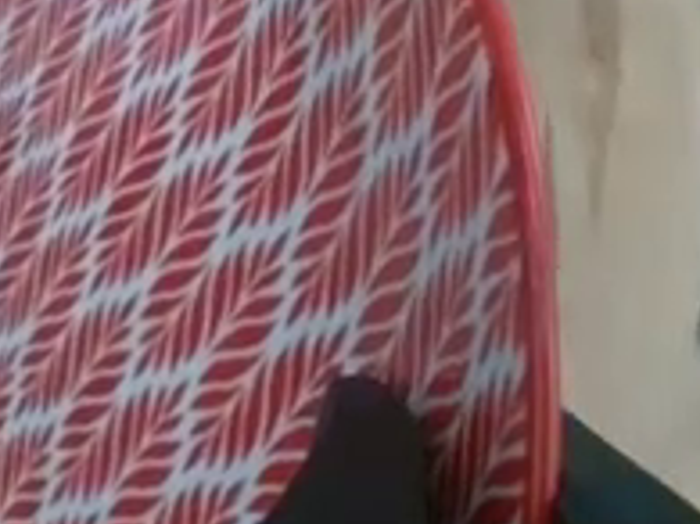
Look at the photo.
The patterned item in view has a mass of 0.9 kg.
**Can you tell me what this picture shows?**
A blurry close-up of a red and white leaf-patterned item with a smooth red rim on a pale wood-like surface, with dark gripper-like shapes at the bottom edge.

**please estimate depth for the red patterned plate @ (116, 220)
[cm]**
approx. 14.2 cm

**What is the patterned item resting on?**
A pale, wood-like surface

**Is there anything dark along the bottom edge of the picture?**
Yes, there are dark shapes along the bottom edge.

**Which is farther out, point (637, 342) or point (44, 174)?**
point (637, 342)

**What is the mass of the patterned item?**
The patterned item has a mass of 0.9 kg.

